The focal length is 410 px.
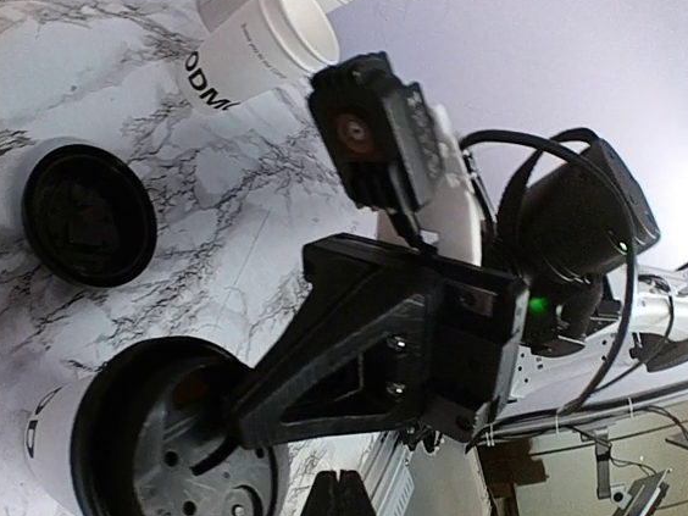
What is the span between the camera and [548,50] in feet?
1.941

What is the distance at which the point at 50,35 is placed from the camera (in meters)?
0.212

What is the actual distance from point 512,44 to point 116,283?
0.701m

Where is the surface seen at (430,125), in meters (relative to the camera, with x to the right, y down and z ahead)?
(0.029, -0.045, 0.132)

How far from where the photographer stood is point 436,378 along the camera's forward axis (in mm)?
162

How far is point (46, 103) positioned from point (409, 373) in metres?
0.266

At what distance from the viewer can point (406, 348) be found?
14.6 cm

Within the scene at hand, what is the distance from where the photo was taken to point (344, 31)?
28.15 inches

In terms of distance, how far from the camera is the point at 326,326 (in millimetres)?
138

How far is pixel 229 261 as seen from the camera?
32.9 cm

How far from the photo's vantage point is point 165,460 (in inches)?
4.00

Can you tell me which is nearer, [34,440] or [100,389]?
[100,389]

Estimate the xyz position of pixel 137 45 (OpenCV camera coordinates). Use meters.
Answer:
(-0.174, -0.182, 0.288)

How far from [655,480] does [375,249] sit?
81.3 cm

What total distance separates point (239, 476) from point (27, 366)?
13.4 centimetres

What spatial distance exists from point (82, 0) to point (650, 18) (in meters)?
0.814

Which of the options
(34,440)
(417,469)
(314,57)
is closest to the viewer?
(34,440)

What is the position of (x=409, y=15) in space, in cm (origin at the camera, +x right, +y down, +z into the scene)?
(12.2, -44.7, 66.5)

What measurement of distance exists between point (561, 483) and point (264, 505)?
3.239m

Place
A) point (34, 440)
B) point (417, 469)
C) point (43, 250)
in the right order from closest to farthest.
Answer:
point (34, 440) < point (43, 250) < point (417, 469)

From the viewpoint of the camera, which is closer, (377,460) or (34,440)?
(34,440)

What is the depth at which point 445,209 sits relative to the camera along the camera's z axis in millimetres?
159
